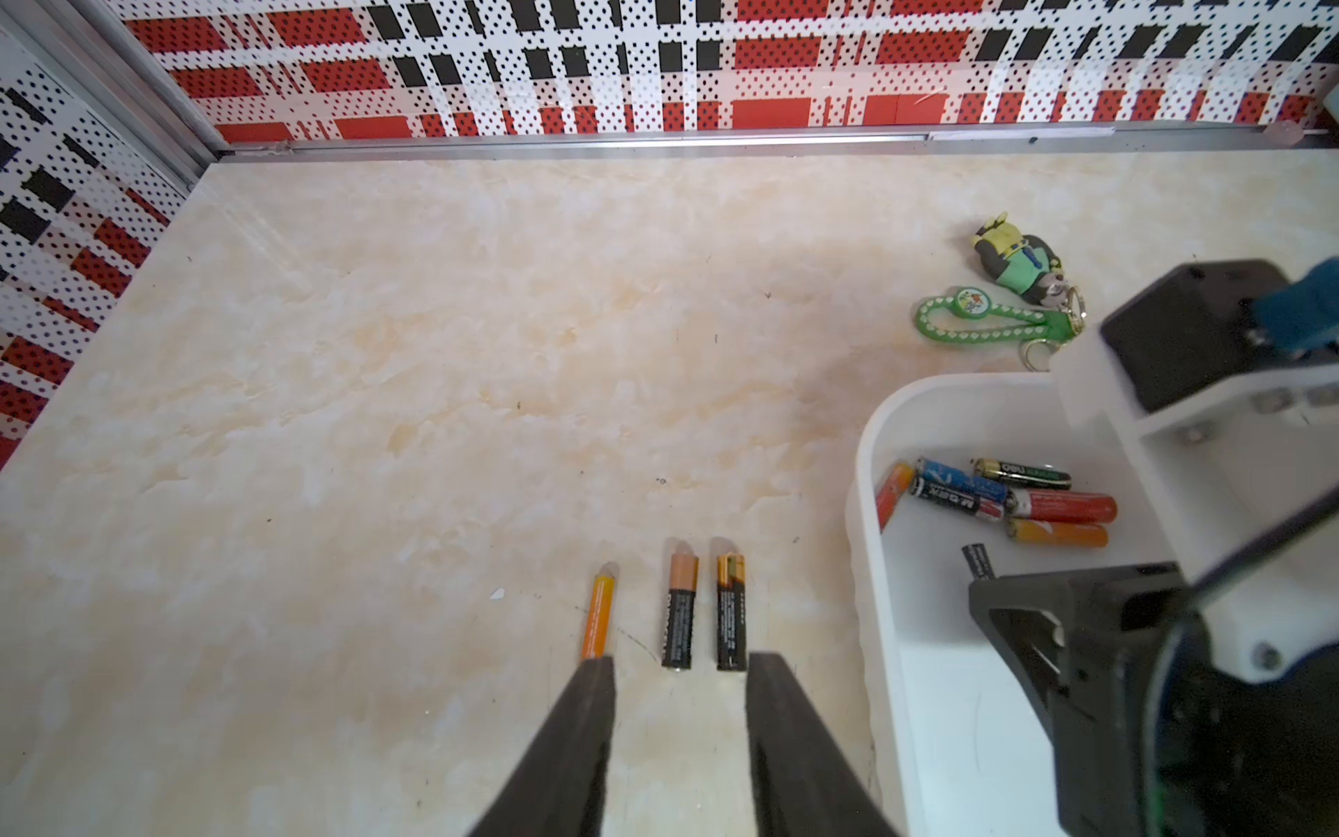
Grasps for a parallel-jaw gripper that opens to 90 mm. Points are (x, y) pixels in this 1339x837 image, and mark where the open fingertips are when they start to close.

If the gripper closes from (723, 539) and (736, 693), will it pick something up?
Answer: Yes

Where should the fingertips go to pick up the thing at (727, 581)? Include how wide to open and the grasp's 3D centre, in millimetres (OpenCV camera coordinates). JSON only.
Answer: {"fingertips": [[710, 528], [753, 709]], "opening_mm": 79, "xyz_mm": [27, 91, 231]}

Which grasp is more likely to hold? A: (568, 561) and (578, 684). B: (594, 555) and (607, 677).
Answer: B

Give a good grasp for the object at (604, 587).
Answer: [[571, 608], [633, 616]]

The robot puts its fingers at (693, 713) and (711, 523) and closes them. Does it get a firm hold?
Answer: No

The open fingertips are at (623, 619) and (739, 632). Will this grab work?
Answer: No

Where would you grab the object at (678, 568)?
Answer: [[656, 705], [698, 530]]

